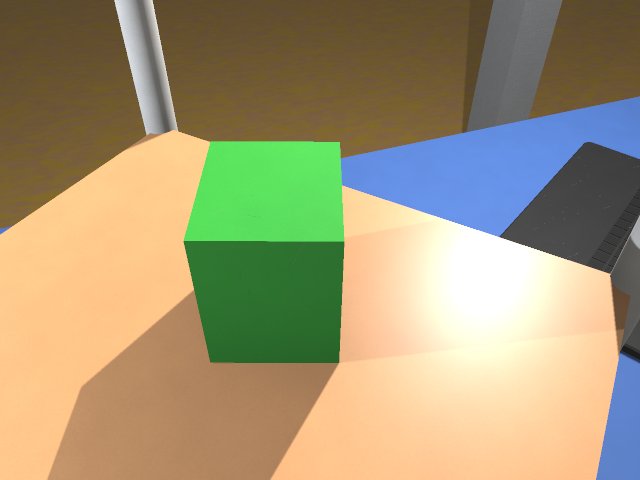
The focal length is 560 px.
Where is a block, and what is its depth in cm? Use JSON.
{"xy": [269, 251], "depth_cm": 17.2}
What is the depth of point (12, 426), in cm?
19.2
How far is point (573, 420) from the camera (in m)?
0.194
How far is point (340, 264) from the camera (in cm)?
17.6
